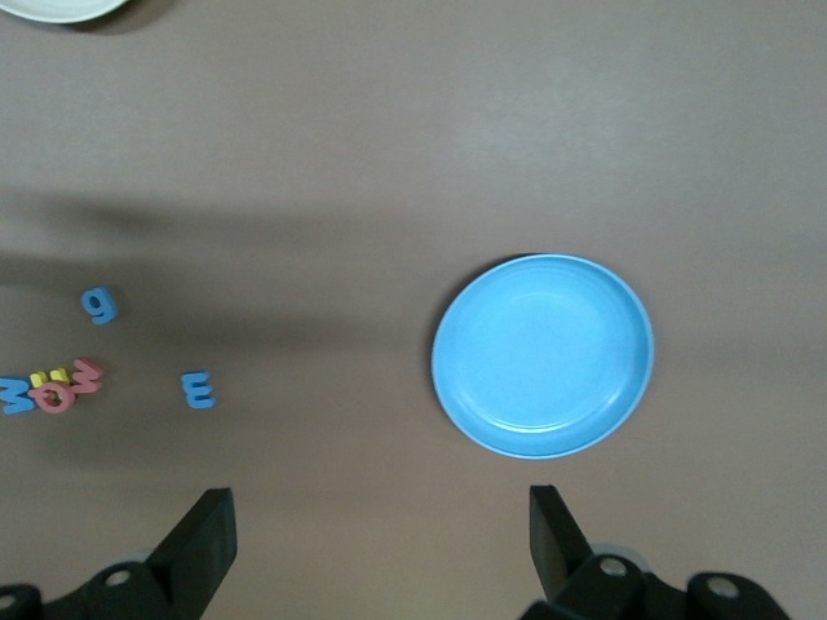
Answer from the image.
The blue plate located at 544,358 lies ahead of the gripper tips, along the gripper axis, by 30 centimeters.
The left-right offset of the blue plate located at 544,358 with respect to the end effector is 13 centimeters to the right.
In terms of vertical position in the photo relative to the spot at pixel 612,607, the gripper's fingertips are further up.
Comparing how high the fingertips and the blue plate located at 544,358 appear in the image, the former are lower.
